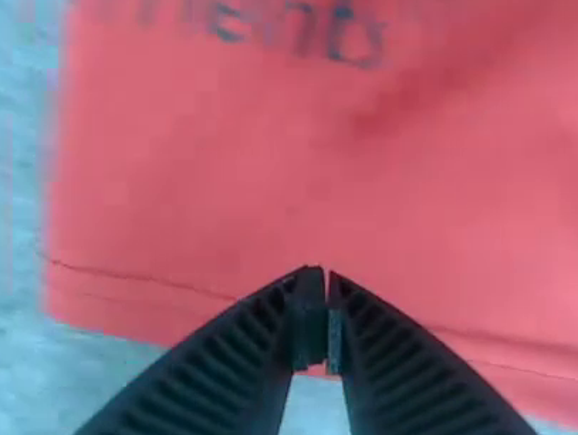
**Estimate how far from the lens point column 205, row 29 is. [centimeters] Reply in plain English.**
Looks like 14.9 centimetres.

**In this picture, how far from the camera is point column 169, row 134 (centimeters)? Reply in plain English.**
15.9 centimetres from the camera.

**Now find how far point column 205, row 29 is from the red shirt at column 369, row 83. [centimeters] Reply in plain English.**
Looks like 4.0 centimetres.

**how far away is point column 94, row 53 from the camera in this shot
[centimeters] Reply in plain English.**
It's about 16.2 centimetres away.

